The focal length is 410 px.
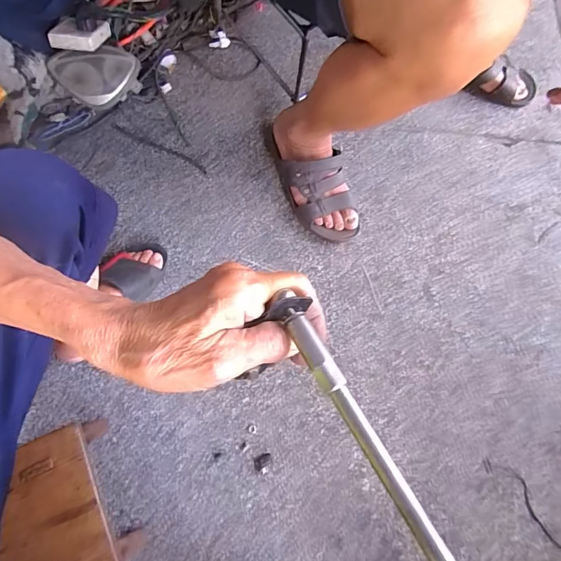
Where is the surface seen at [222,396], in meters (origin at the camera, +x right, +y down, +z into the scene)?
(-0.102, 0.194, 0.697)

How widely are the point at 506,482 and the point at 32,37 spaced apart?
3.795 ft

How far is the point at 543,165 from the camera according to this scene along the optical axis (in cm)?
90.0

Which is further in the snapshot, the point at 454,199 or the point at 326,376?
the point at 454,199

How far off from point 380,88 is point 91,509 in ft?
1.911

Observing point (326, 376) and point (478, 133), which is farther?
point (478, 133)

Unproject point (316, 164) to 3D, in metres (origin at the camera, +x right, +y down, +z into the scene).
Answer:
(0.062, -0.214, 0.748)

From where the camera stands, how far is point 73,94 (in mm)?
775

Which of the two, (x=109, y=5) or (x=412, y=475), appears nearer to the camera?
(x=412, y=475)

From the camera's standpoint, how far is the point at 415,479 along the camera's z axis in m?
0.706

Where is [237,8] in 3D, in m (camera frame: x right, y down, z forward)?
(-0.097, -0.599, 0.864)

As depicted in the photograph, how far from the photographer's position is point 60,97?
0.781 metres

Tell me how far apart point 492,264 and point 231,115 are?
0.591m

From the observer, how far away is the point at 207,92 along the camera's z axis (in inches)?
33.46

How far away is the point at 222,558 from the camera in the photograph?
0.642 metres

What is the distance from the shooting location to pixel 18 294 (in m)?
0.230

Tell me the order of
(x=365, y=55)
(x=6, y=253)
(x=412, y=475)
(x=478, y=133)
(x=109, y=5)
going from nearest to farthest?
(x=6, y=253), (x=365, y=55), (x=412, y=475), (x=109, y=5), (x=478, y=133)

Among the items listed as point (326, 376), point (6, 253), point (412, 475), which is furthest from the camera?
point (412, 475)

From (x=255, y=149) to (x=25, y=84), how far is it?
480 millimetres

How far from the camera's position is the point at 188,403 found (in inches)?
27.21

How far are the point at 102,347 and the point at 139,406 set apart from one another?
509mm

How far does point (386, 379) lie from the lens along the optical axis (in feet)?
2.425

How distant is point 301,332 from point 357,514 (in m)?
0.575
